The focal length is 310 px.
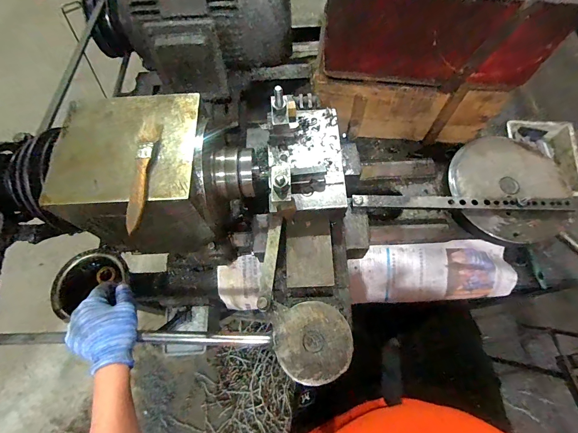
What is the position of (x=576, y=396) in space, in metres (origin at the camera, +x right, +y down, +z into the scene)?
(0.563, 0.352, 0.607)

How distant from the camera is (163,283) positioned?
644mm

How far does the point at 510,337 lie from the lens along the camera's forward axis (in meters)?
1.212

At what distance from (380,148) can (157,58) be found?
0.484m

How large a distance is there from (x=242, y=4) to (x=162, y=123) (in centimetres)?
30.0

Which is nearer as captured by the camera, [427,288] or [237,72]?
[427,288]

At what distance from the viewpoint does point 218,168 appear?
0.412 meters

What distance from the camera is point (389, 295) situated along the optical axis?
0.583 metres

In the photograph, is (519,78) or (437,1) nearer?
(437,1)

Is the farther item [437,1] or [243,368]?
[243,368]

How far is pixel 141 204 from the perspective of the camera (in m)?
0.338

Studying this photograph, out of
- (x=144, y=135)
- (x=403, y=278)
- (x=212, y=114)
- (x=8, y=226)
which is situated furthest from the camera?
(x=212, y=114)

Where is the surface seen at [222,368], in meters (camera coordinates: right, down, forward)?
(-0.256, 0.584, 1.191)

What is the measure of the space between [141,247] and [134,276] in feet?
0.455

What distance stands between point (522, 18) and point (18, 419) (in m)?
1.926

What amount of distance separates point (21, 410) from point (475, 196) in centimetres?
175.9

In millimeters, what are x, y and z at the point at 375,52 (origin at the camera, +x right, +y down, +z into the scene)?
(144, -275, 518)

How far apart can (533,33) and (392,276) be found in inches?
16.71

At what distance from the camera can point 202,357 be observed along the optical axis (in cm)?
121.6

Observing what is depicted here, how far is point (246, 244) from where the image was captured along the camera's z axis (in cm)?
51.4

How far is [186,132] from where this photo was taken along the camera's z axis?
0.382 metres

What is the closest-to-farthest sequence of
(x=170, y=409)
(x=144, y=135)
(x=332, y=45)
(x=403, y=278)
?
(x=144, y=135)
(x=332, y=45)
(x=403, y=278)
(x=170, y=409)

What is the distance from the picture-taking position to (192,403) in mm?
1164
